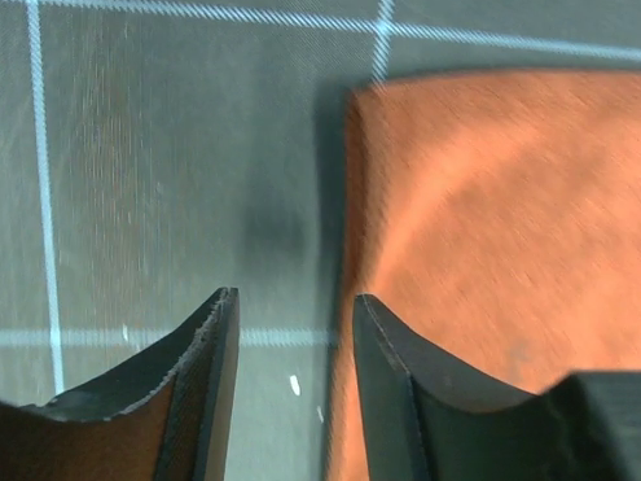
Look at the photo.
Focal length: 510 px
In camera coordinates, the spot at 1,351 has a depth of 17.1 centimetres.
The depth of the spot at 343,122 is 16.8 centimetres.
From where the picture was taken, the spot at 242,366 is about 18.8 centimetres away.
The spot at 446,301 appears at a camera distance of 19.4 centimetres.
